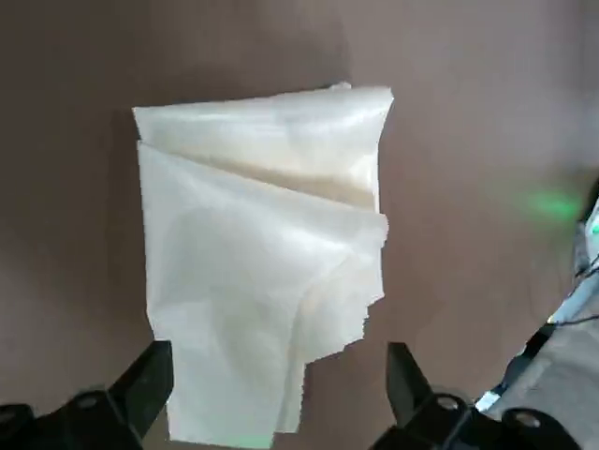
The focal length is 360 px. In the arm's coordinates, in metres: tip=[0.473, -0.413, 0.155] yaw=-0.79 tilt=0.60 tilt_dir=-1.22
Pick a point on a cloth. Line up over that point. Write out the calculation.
Cloth: pixel (262, 282)
Going straight down, the gripper lands at: (213, 266)
Gap right in the image ≈ 0.028 m
Gap up in the image ≈ -0.014 m
Image right, in the arm's axes = (cos(yaw), sin(yaw)) = (cos(-0.79), sin(-0.79)) = (0.704, -0.710)
Image up, in the arm's axes = (-sin(yaw), cos(yaw)) = (0.710, 0.704)
Move = gap right · image right + gap up · image up = 0.028 · (0.704, -0.710) + (-0.014) · (0.710, 0.704) = (0.010, -0.030) m
New position = tip + move = (0.473, -0.413) + (0.010, -0.030) = (0.483, -0.443) m
Distance to move = √(0.010² + (-0.030)²) = 0.032 m
Lined up before the move (within 0.02 m)? 0.032 ≥ 0.02, so no
